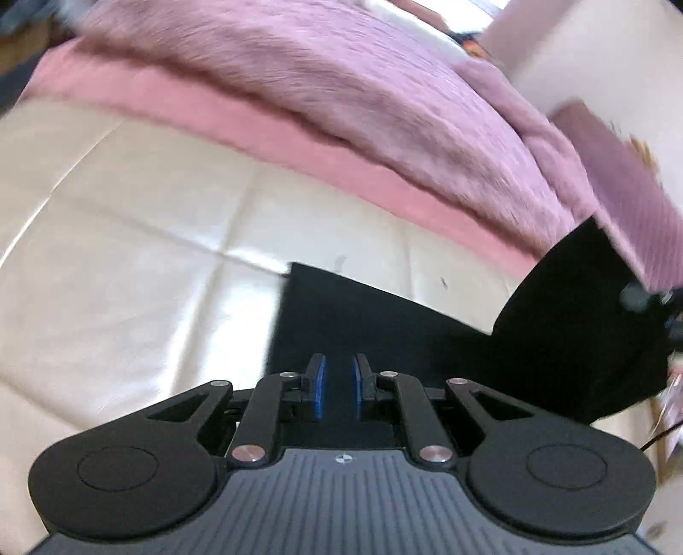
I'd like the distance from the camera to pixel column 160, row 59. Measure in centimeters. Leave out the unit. 30.6
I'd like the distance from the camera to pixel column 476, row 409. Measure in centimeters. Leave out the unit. 7.6
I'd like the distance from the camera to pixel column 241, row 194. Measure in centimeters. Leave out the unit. 31.4
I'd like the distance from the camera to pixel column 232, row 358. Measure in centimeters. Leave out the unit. 22.4
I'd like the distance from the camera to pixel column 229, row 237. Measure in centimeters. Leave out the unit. 28.0
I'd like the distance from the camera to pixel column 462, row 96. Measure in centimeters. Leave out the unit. 95.4
